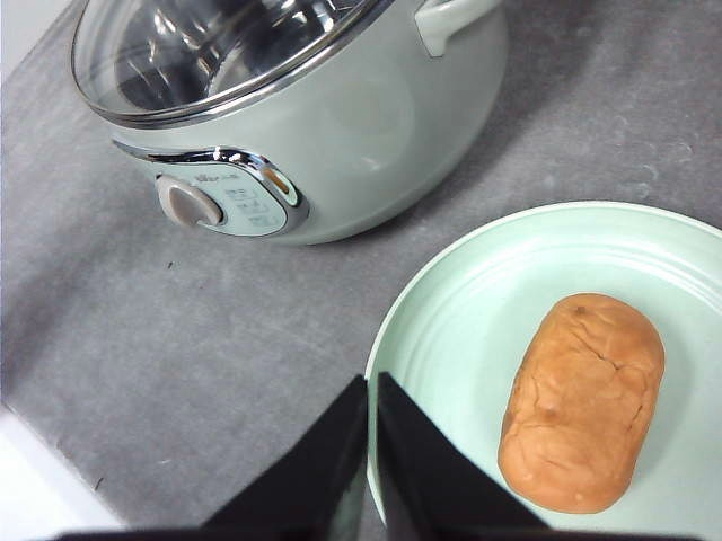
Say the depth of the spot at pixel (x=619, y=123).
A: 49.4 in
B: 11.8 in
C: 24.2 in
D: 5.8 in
B
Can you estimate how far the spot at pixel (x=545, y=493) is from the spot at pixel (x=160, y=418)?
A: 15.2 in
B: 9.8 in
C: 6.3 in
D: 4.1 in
B
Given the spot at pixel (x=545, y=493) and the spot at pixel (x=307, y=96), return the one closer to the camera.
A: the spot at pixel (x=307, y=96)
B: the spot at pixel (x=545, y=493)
B
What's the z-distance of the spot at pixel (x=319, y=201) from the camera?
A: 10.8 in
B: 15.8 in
A
